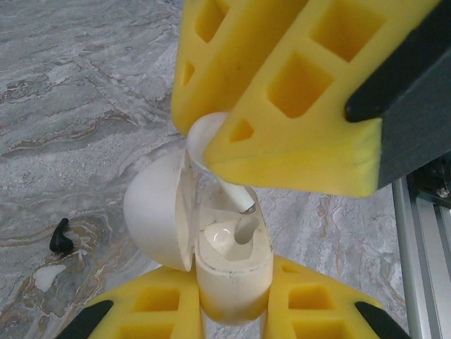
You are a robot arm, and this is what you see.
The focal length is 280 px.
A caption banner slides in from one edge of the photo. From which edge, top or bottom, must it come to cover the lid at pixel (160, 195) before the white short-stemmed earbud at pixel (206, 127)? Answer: bottom
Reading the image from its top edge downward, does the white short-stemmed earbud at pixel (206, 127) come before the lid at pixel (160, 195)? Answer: yes
